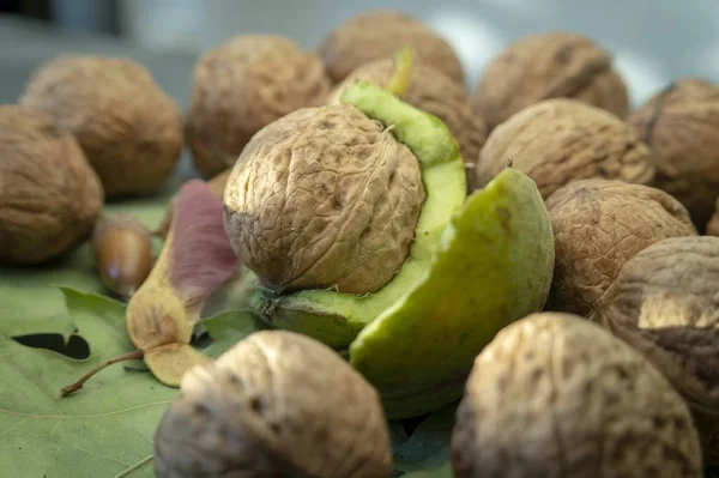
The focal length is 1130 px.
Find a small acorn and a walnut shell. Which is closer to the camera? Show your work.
Small acorn: at (122, 253), depth ≈ 23.6 cm
Walnut shell: at (325, 203), depth ≈ 18.5 cm
Depths: 18.5 < 23.6
Answer: walnut shell
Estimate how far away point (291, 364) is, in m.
0.150
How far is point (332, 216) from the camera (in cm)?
18.5
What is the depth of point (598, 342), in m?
0.150
